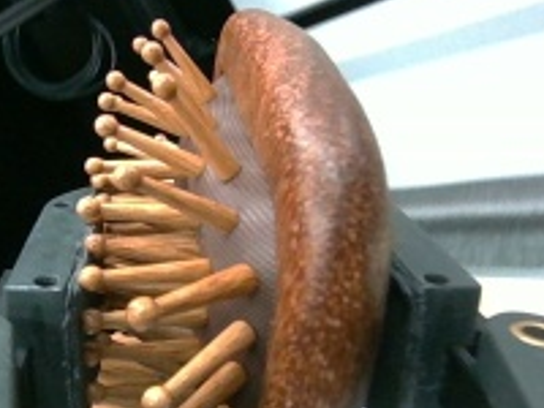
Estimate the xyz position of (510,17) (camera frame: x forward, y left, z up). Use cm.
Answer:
(130.3, -47.3, 38.0)

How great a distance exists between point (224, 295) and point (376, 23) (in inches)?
57.15

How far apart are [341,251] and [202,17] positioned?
138.1cm

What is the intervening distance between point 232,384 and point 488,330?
0.033 metres

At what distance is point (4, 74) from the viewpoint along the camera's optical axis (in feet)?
4.085

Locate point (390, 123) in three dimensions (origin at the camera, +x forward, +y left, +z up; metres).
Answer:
(1.609, -0.295, 0.208)

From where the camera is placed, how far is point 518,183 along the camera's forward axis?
1534mm

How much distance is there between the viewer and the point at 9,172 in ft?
4.090

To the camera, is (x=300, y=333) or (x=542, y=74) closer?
(x=300, y=333)

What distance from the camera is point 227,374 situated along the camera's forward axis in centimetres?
7.9

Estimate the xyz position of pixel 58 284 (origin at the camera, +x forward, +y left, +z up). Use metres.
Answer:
(0.075, 0.028, -0.011)

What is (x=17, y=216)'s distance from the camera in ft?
4.125

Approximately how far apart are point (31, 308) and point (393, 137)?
1.606 meters

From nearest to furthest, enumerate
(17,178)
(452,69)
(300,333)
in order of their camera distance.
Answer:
(300,333) → (17,178) → (452,69)

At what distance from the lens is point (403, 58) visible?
1.468m

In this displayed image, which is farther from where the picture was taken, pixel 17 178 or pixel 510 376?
pixel 17 178

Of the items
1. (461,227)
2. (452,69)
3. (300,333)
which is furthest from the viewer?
(461,227)

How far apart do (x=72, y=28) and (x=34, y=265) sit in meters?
1.423

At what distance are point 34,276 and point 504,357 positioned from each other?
2.32 inches

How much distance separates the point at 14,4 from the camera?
1.201 meters

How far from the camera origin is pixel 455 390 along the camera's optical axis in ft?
0.272

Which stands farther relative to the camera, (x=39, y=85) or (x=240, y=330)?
(x=39, y=85)

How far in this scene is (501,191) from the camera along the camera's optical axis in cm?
156.9
